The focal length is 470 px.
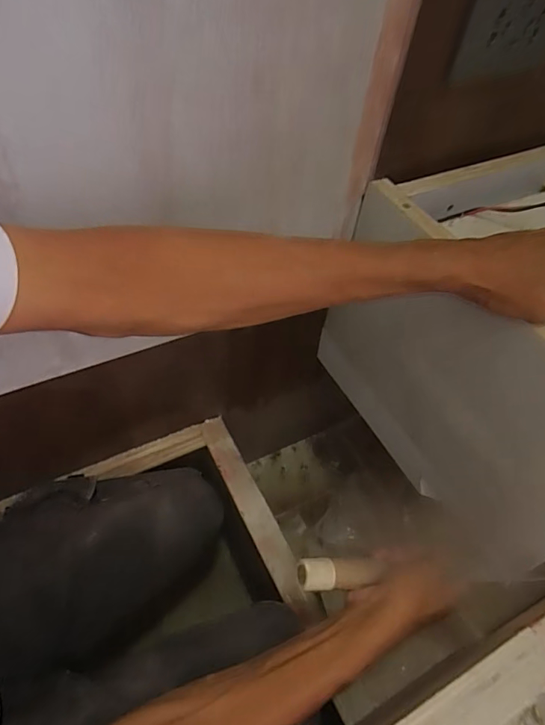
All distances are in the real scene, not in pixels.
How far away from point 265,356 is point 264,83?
0.373 m

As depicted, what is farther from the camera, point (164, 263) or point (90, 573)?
point (90, 573)

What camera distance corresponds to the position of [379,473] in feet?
2.787

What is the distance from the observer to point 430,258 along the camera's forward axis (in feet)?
1.104

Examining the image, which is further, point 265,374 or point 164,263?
point 265,374

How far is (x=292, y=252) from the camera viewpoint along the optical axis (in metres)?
0.319

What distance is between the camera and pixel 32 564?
0.466m

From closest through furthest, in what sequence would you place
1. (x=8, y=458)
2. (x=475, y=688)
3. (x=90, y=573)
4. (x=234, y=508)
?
(x=475, y=688) < (x=90, y=573) < (x=8, y=458) < (x=234, y=508)

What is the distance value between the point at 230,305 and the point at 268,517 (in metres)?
0.366

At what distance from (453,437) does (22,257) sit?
0.454 m

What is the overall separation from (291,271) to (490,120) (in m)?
0.330

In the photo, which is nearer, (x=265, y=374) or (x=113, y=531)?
(x=113, y=531)

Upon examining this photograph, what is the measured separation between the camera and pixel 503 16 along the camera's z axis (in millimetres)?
399

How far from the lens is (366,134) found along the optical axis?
423mm

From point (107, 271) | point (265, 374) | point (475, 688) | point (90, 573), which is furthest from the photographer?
point (265, 374)

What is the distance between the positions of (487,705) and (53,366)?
17.07 inches

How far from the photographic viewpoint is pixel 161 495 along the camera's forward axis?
56.6 centimetres

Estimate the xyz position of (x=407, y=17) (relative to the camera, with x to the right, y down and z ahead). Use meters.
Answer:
(0.104, -0.268, 0.368)

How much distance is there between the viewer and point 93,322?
0.294 meters

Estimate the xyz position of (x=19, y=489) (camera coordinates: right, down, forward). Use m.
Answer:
(-0.309, 0.155, 0.577)

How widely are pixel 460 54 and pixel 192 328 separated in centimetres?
33.8

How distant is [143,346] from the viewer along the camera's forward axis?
18.68 inches

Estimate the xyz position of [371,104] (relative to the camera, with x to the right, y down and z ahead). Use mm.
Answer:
(84, -219, 402)
